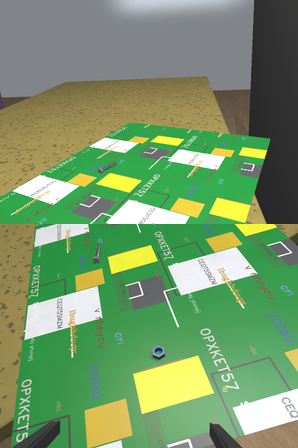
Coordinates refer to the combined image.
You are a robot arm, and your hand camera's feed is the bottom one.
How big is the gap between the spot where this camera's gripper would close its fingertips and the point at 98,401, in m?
0.11

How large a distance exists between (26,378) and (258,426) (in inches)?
9.64

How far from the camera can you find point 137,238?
36.7cm

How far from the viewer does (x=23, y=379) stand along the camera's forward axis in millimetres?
249

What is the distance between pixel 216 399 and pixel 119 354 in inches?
4.45

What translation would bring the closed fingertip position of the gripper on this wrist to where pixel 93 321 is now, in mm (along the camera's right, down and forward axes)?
(-64, -69, 163)

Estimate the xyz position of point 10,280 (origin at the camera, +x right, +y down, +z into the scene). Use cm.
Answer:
(-22.7, -9.1, 35.7)

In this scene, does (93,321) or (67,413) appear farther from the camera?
(93,321)

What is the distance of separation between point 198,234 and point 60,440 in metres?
0.34

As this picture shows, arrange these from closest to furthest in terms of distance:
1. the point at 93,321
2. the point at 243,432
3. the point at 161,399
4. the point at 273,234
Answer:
the point at 243,432
the point at 161,399
the point at 93,321
the point at 273,234

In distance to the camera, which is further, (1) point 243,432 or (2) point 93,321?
(2) point 93,321

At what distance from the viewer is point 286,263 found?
0.945ft

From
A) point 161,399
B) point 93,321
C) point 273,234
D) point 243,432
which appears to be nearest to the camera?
point 243,432

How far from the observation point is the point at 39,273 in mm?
354

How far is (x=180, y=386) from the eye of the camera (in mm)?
218

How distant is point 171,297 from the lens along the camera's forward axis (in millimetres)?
284

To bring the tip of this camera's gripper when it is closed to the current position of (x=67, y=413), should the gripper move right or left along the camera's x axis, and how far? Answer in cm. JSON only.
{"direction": "left", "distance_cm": 7.4}

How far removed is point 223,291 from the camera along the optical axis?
277 millimetres

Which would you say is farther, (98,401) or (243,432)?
(98,401)

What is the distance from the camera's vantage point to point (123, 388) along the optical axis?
0.739 ft

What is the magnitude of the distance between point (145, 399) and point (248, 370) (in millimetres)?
107

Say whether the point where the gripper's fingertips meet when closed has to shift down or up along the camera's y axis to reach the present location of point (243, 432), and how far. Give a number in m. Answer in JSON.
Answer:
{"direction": "down", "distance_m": 0.033}

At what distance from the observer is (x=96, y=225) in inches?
16.12

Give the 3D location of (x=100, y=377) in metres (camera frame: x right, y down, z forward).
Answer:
(-0.053, 0.045, 0.236)

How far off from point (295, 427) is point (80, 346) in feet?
3.32

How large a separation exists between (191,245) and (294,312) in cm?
17.5

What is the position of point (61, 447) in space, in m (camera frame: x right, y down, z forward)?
(-0.082, 0.104, 0.203)
